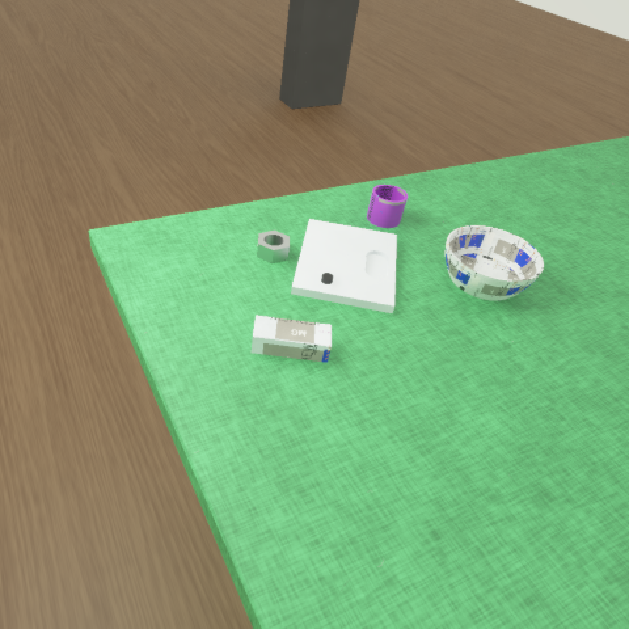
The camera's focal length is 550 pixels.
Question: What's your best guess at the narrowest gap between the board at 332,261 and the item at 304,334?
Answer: 6.6 centimetres.

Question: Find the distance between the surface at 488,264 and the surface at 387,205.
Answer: 15.0 centimetres.

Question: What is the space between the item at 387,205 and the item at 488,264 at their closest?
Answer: 8.4 centimetres.

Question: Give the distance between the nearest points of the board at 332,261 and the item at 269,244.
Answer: 1.5 centimetres.

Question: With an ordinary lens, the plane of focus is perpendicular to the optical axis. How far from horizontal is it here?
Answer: 49 deg.

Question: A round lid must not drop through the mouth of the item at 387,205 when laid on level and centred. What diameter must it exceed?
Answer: 4.2 centimetres.

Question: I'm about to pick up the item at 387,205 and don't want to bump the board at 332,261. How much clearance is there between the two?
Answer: 2.9 centimetres.

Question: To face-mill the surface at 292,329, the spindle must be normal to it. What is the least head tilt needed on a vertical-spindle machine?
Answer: 0 deg.

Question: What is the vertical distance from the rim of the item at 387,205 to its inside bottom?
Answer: 3.9 centimetres.

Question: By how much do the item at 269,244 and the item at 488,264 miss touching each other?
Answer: 19.0 centimetres.

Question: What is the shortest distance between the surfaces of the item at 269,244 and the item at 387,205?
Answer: 14.3 centimetres.

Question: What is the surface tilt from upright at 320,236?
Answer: 90 deg.

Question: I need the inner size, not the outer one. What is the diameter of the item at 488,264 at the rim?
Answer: 10.9 centimetres.

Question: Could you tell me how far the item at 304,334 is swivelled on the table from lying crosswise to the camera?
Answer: 1 deg.

